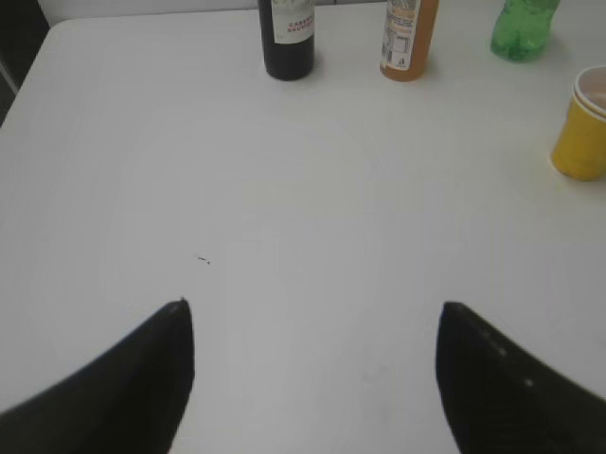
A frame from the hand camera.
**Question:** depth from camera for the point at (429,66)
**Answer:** 53.5 centimetres.

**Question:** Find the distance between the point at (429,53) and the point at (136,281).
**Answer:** 41.6 centimetres.

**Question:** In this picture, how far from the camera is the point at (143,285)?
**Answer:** 35.1 centimetres.

